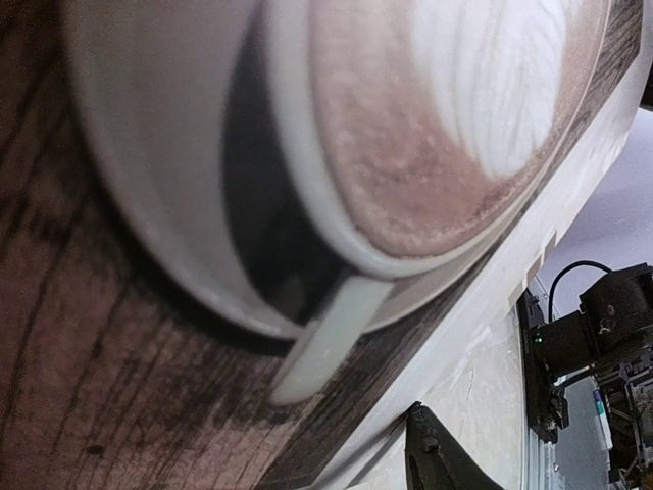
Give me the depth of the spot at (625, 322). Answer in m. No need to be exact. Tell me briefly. The range from the camera to the spot at (625, 322) is 0.26 m.
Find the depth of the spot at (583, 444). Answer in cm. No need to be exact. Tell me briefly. The spot at (583, 444) lies at roughly 37 cm from the camera.
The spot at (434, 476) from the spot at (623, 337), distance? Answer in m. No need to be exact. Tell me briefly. From the spot at (434, 476) to the spot at (623, 337) it is 0.33 m.
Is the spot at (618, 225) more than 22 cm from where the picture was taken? yes
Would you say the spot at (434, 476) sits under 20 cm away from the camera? yes
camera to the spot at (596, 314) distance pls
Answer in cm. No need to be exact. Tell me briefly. From where the picture was taken, the spot at (596, 314) is about 29 cm away.
